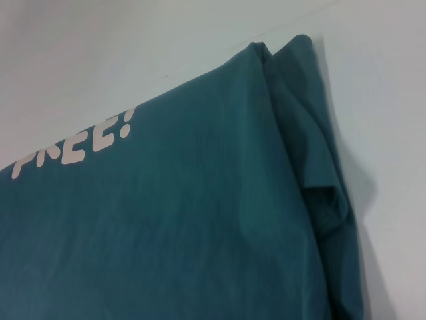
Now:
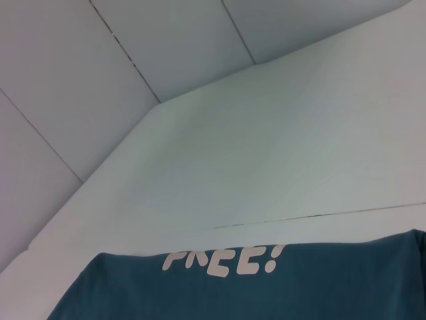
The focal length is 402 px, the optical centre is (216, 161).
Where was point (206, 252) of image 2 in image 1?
[56, 144]
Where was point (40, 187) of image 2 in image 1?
out of view
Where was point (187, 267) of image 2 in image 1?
[39, 165]
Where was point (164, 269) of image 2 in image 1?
[13, 177]
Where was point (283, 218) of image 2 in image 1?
[131, 82]
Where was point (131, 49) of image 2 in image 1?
out of view
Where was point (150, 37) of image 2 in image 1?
out of view
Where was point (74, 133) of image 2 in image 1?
out of view
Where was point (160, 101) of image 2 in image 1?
out of view
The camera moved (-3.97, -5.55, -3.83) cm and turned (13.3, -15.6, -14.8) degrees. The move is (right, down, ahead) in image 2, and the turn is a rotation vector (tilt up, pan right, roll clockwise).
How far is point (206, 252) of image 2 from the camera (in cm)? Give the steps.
Match in image 1: (56, 144)
Lens distortion: small
Without the rotation = (56, 144) rotated by (-13.3, 15.6, 14.8) degrees = (169, 211)
Disparity in y = 211 - 252 = -41 px
Pixels from centre = 211 - 161 = 50 px
Depth = (focal length · move down - pixels from centre · move ahead) / disparity = (402 · (-5.55) - 50 · (-3.83)) / (-41) = (-2231.1 - (-191.5)) / (-41) = -2039.6 / (-41) = 49.7 cm
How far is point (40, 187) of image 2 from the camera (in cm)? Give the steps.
Match in image 1: out of view, so can't triangulate
Estimated depth ≈ 97.5 cm
